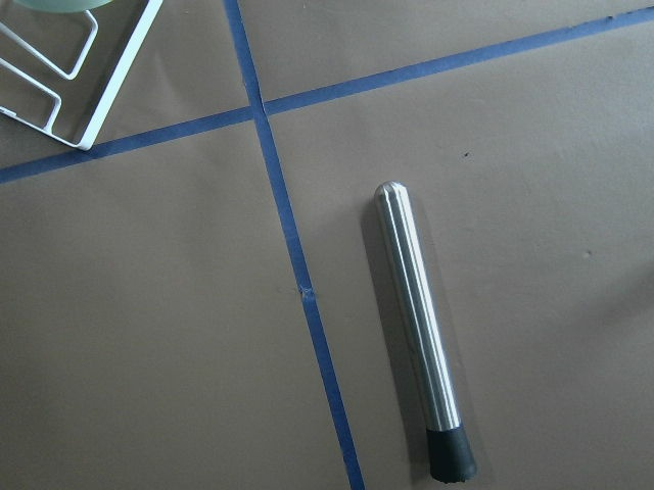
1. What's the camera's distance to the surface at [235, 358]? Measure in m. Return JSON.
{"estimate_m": 0.336}
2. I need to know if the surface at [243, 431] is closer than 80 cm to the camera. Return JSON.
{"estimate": true}
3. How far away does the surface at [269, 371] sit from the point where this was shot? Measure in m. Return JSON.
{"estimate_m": 0.337}
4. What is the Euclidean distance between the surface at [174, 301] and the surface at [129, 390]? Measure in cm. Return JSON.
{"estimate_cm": 7.0}
